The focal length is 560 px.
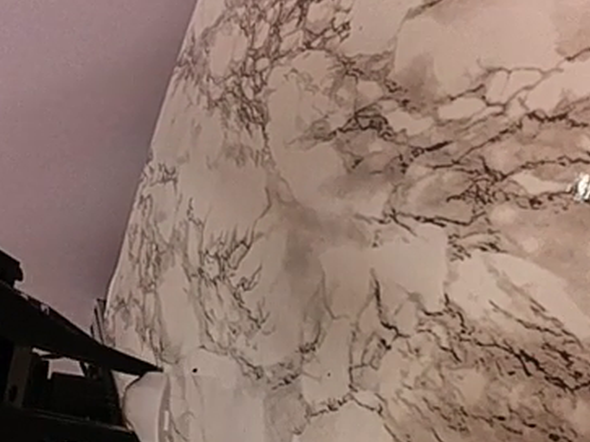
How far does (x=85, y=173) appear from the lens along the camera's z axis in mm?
707

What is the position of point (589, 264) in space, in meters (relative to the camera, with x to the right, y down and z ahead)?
(0.077, 0.010, 0.133)

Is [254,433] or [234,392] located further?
[234,392]

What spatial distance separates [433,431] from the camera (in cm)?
16.6

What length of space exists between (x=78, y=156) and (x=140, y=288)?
0.250m

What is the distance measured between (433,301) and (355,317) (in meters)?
0.045

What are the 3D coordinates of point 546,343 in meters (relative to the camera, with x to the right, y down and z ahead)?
(0.068, 0.032, 0.139)

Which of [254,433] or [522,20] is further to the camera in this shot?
[254,433]

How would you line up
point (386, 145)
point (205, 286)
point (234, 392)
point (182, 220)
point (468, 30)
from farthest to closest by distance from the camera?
1. point (182, 220)
2. point (205, 286)
3. point (234, 392)
4. point (386, 145)
5. point (468, 30)

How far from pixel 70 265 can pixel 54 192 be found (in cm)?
11.0

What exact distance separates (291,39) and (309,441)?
242 millimetres

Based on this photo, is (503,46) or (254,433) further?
(254,433)

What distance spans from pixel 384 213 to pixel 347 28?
120 mm

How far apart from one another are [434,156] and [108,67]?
1.941 ft

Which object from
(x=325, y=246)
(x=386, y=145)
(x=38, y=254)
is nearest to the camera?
(x=386, y=145)

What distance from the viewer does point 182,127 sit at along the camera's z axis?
1.793 feet

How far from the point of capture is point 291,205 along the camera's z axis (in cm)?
29.2

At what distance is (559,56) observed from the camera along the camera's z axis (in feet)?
0.512

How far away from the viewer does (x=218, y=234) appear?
37.9 cm

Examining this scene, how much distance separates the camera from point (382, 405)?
191 millimetres

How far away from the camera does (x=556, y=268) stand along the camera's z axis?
0.466 ft

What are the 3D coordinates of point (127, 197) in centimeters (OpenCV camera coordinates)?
(-22.7, -3.4, 74.0)

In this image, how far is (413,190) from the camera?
0.206 meters
